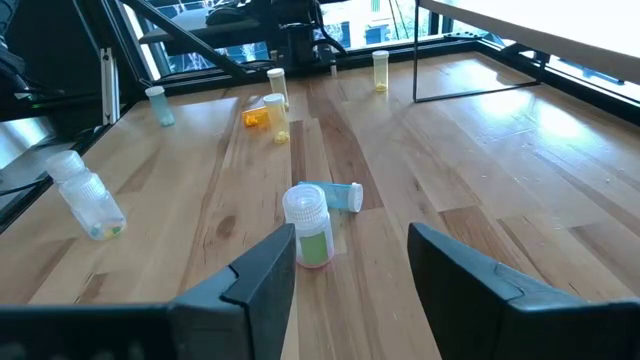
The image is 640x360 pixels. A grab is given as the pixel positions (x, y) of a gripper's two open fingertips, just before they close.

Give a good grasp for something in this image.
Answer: [[275, 233], [343, 219]]

